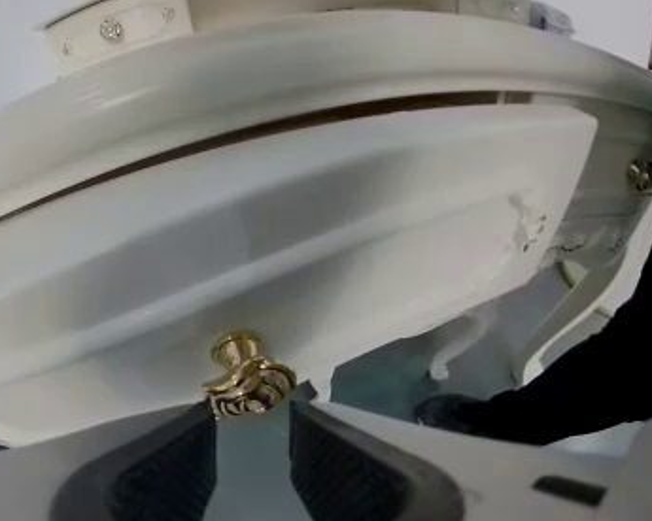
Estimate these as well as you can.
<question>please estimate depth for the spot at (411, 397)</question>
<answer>From the lens, the spot at (411, 397) is about 0.712 metres away.</answer>
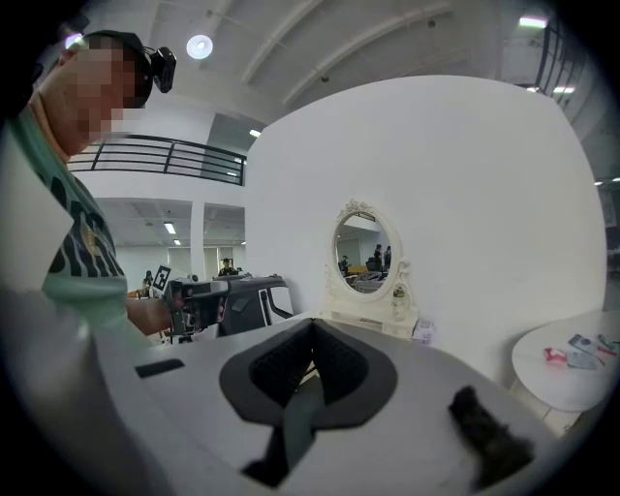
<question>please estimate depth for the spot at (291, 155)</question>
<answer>From the lens, the spot at (291, 155) is about 1.574 metres away.</answer>
